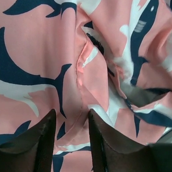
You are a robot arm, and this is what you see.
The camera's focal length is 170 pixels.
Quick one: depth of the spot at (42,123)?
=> About 10.9 centimetres.
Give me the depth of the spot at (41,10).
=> About 13.3 centimetres.
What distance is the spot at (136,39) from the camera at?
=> About 18.4 centimetres.
